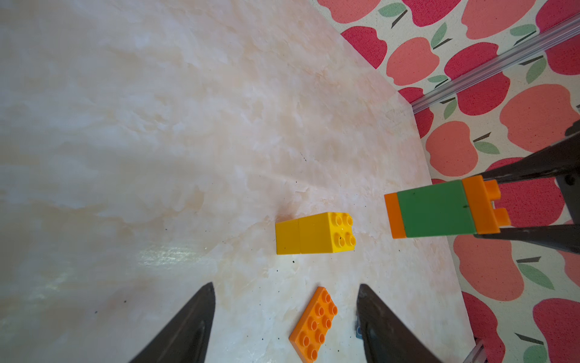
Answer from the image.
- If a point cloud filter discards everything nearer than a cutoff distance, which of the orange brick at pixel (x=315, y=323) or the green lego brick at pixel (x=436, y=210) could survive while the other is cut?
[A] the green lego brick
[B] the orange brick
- B
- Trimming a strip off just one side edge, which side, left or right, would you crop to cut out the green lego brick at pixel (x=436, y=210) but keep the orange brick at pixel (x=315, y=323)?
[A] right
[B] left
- A
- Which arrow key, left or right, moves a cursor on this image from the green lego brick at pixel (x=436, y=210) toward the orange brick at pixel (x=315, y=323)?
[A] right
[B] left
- B
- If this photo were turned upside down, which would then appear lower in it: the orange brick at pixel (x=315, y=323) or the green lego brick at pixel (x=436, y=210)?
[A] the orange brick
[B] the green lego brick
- B
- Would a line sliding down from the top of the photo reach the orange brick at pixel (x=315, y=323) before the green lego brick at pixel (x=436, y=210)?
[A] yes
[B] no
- B
